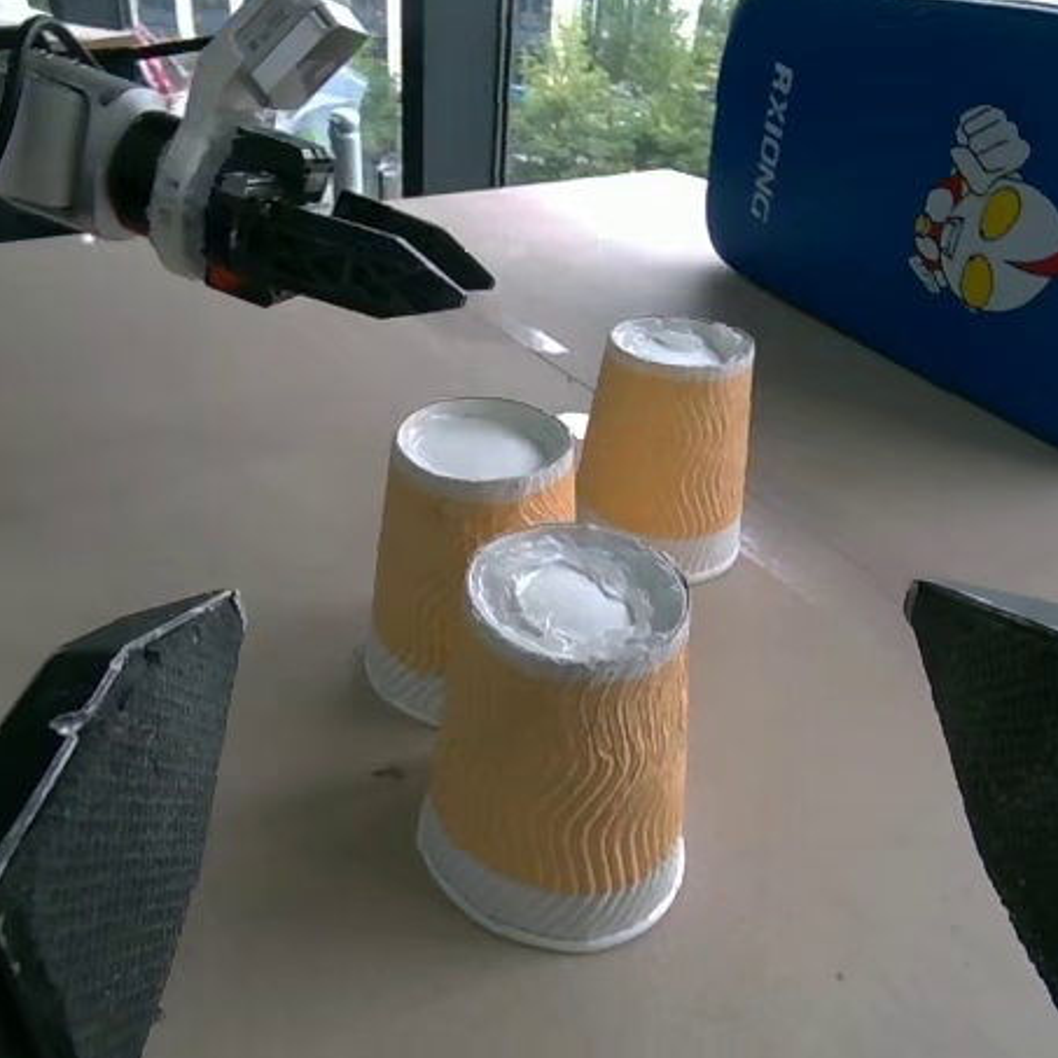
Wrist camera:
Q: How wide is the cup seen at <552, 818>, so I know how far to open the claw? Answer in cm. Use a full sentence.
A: The width across the cup seen at <552, 818> works out to 5.9 cm.
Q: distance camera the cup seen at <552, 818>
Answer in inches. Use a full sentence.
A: The depth of the cup seen at <552, 818> is 8.3 in.
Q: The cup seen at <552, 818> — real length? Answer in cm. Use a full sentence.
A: End to end, the cup seen at <552, 818> spans about 10.3 cm.
